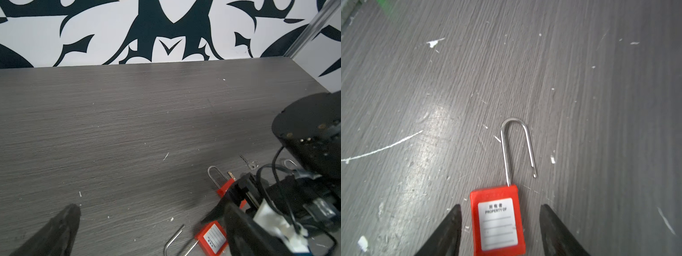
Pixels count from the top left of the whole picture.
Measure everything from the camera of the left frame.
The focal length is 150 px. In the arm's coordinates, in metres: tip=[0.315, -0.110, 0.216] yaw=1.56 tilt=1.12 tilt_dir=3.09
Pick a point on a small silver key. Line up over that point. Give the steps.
Small silver key: at (250, 163)
Spot straight below the gripper: (137, 237)
Gap right in the picture ≈ 0.263 m
Gap up in the picture ≈ 0.135 m
Picture right, in the arm's axes = (cos(yaw), sin(yaw)) = (cos(1.56), sin(1.56)) = (0.011, 1.000)
Picture up, in the arm's axes = (-sin(yaw), cos(yaw)) = (-1.000, 0.011)
Move = gap right · picture right + gap up · picture up = 0.263 · (0.011, 1.000) + 0.135 · (-1.000, 0.011) = (-0.132, 0.264) m
Target = tip + move = (0.315, -0.110) + (-0.132, 0.264) = (0.183, 0.154) m
Distance to move = √((-0.132)² + 0.264²) = 0.295 m
Lined up already (within 0.02 m)? 0.295 ≥ 0.02, so no
